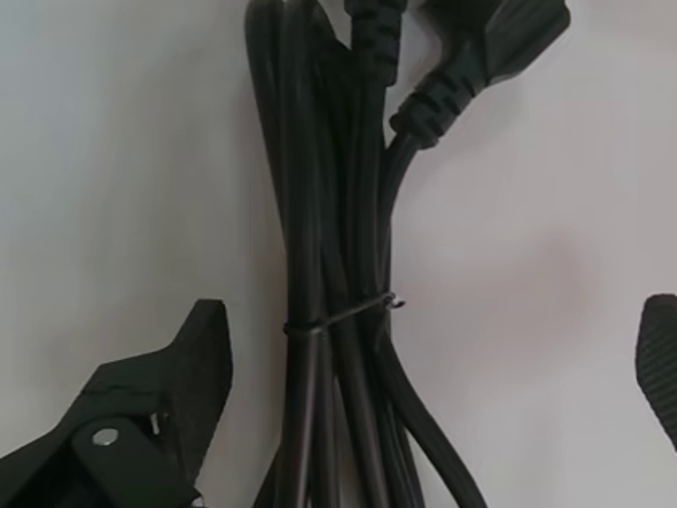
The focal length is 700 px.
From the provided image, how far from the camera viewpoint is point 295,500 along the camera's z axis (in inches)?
5.35

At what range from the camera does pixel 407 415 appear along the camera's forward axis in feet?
0.501

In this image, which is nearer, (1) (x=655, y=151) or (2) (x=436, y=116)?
(2) (x=436, y=116)

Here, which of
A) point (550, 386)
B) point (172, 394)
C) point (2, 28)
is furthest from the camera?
point (550, 386)

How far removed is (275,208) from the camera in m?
0.164

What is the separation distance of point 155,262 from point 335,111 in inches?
1.99

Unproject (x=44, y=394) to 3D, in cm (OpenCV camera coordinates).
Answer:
(-6.0, 2.9, 14.7)

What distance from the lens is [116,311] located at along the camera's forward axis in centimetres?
15.2

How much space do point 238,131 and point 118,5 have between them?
0.115ft

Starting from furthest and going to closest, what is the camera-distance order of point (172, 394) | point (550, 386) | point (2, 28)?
point (550, 386), point (2, 28), point (172, 394)

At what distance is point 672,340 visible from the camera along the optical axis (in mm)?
134

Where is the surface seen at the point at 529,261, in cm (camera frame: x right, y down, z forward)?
(5.2, 0.2, 18.6)

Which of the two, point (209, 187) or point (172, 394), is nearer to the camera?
point (172, 394)

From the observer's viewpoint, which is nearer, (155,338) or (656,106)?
(155,338)

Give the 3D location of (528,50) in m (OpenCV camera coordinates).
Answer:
(0.044, -0.047, 0.162)

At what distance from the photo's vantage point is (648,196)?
0.657 feet

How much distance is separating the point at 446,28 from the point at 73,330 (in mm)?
105

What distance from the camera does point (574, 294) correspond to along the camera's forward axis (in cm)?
19.1

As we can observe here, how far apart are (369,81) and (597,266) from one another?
91 mm

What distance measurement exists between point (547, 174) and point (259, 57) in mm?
86

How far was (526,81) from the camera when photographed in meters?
0.187

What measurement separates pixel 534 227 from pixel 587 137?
0.103 feet

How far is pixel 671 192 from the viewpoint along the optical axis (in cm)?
20.3
